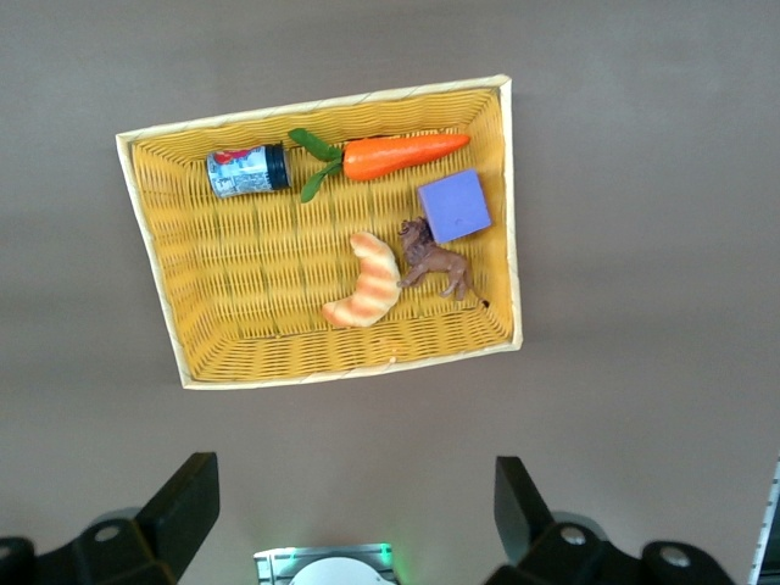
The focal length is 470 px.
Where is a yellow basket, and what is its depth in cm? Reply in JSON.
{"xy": [248, 267], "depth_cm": 55.3}
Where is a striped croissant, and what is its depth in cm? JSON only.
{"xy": [378, 291], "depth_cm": 53.2}
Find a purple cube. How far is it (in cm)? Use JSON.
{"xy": [453, 200], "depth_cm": 48.8}
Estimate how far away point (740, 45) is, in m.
0.52
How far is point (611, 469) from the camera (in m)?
0.65
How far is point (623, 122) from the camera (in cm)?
53.3
